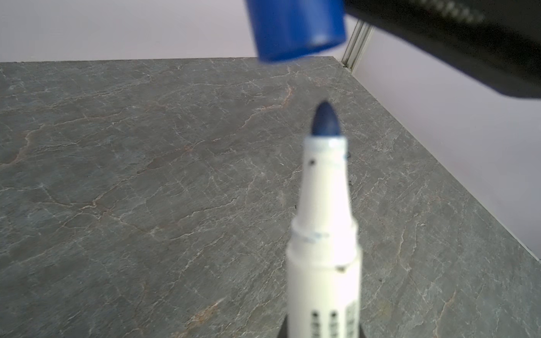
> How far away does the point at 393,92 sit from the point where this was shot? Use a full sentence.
Along the camera's viewing axis, the point at 393,92 is 0.639 metres out.
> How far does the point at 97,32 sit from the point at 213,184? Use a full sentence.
The 3D distance between the point at 213,184 and the point at 97,32 comes to 0.285 metres.
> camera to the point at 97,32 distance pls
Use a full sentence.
Looking through the camera, the point at 97,32 is about 0.442 metres away.
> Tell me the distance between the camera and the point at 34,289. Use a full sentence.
The point at 34,289 appears at a camera distance of 0.254 metres.
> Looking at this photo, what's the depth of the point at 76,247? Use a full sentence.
The point at 76,247 appears at a camera distance of 0.281 metres.
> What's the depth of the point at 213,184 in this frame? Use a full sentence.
Along the camera's viewing axis, the point at 213,184 is 0.357 metres out.
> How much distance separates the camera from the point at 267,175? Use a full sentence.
The point at 267,175 has a depth from the camera of 0.388 metres.
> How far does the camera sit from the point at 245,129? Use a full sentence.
The z-distance from the camera to the point at 245,129 is 0.438 metres.
